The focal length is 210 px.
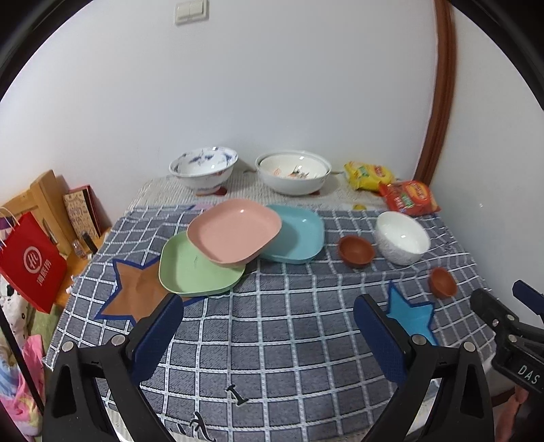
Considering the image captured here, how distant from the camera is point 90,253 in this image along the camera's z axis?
21.38 inches

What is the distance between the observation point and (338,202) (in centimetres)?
49.4

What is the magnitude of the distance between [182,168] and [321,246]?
419 millimetres

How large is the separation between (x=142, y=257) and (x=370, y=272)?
1.306 ft

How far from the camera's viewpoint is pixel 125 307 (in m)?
0.26

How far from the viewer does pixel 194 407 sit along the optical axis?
7.03 inches

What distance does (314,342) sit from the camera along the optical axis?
0.832 feet

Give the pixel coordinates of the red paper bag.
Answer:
(32, 264)

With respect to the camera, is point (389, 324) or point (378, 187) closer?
point (389, 324)

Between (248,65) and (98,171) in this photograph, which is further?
(98,171)

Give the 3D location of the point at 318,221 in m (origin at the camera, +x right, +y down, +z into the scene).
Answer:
(0.097, -0.028, 0.402)

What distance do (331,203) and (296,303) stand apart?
11.06 inches

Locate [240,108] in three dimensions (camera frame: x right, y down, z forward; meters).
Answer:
(-0.078, -0.353, 0.498)

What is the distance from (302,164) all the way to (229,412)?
1.952 feet

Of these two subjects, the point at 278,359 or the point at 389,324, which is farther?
the point at 278,359

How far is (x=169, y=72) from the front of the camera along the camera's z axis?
0.39 metres

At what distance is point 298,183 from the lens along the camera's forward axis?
17.83 inches

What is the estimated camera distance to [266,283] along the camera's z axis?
0.30m
